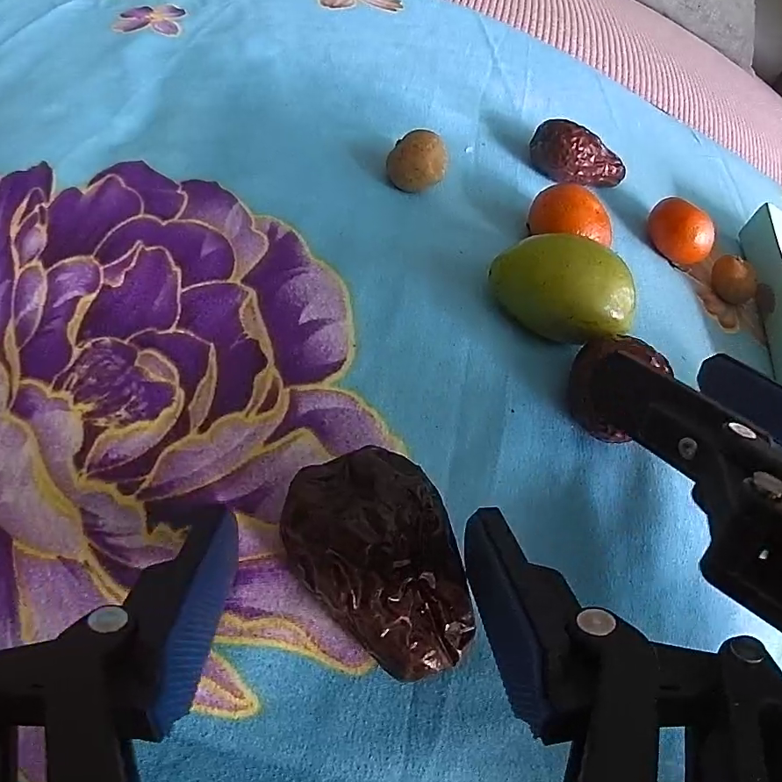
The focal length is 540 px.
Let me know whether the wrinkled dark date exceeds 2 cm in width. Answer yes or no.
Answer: Yes
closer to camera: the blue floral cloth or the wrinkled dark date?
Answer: The wrinkled dark date
